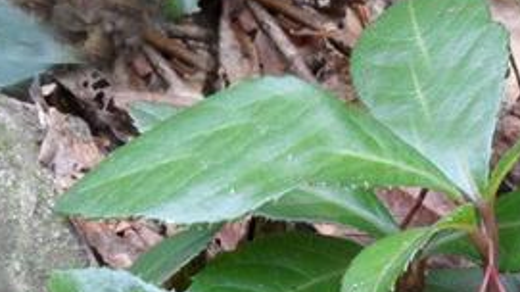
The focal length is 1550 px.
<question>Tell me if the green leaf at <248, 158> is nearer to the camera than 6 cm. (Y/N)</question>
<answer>N</answer>
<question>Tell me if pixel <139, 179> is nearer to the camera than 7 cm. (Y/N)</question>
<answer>N</answer>
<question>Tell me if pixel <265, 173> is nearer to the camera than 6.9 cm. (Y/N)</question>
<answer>N</answer>
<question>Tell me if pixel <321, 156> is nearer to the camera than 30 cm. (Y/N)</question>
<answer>Y</answer>
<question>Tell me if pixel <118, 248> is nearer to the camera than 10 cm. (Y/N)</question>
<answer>N</answer>
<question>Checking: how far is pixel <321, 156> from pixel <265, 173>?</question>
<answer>approx 0.5 cm</answer>
